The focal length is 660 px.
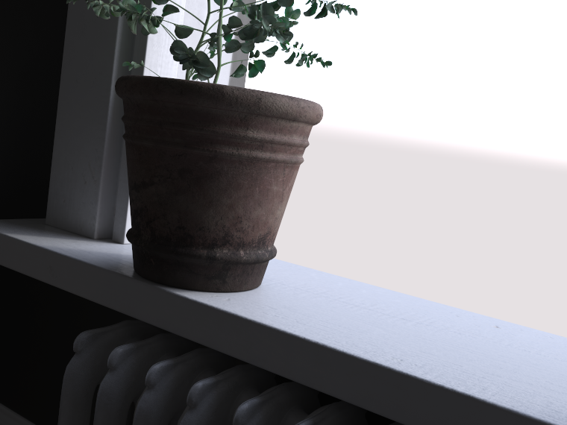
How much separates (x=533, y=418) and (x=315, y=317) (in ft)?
1.25

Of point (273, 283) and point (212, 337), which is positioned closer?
point (212, 337)

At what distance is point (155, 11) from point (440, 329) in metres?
0.86

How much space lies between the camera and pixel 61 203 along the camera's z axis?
59.0 inches

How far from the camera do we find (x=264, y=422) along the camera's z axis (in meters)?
0.93

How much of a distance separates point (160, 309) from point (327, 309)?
11.0 inches

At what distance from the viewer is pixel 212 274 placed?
43.7 inches

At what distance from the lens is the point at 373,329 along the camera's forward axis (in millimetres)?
1033

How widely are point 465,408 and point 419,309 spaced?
410mm

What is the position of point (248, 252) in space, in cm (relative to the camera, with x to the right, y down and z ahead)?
(-6, 7, 113)

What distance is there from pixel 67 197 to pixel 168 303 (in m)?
0.53

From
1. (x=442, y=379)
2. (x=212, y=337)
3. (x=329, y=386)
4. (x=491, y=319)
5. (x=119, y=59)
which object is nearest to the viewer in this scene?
(x=442, y=379)

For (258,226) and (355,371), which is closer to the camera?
(355,371)

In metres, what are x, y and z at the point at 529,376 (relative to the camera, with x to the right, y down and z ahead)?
(0.33, 0.22, 0.91)

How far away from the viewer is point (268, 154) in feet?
3.55

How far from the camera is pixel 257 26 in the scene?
101 cm

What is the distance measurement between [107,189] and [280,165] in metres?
0.51

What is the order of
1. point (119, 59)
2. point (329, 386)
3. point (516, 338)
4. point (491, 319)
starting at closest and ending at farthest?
point (329, 386) → point (516, 338) → point (491, 319) → point (119, 59)

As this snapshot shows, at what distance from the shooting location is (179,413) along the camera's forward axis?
105 centimetres

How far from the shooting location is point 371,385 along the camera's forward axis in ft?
2.89

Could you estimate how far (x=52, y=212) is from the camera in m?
1.52

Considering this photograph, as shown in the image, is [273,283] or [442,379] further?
[273,283]

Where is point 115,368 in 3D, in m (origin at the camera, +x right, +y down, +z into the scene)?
(-0.27, 0.25, 1.06)
